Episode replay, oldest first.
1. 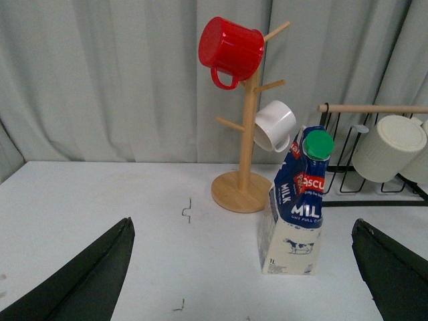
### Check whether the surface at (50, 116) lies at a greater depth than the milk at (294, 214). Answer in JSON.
{"estimate": true}

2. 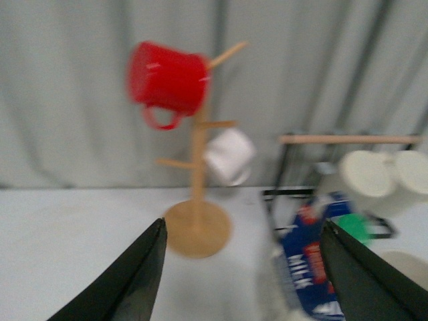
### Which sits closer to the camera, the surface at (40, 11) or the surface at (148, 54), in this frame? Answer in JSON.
{"estimate": "surface at (148, 54)"}

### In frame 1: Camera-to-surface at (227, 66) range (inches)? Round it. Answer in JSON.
{"estimate_in": 14}

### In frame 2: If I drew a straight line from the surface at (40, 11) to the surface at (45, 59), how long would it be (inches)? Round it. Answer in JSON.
{"estimate_in": 2}

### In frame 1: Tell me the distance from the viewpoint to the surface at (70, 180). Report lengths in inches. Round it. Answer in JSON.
{"estimate_in": 22}

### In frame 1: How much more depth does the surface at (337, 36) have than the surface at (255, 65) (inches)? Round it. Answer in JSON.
{"estimate_in": 4}

